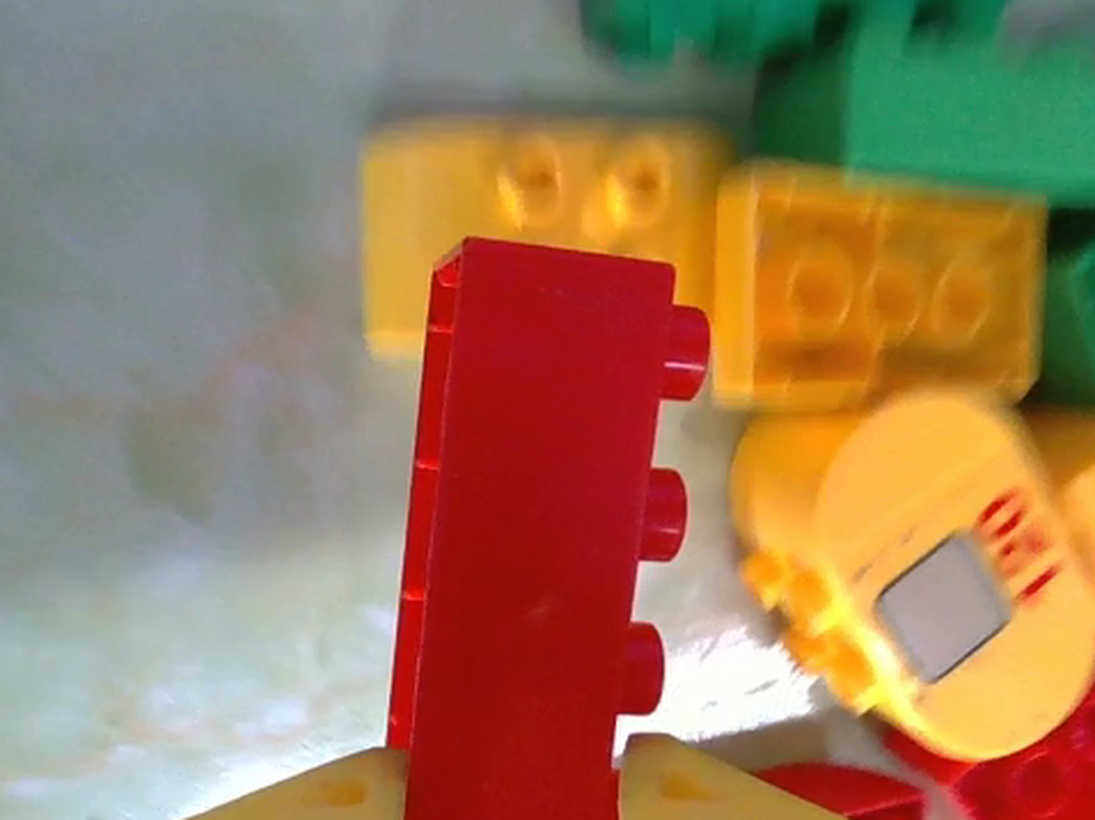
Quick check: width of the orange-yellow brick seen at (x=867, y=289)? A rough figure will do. roughly 32 mm
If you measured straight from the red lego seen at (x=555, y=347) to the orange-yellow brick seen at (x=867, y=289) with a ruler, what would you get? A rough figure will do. roughly 80 mm
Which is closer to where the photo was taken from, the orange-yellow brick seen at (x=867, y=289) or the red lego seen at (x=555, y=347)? the red lego
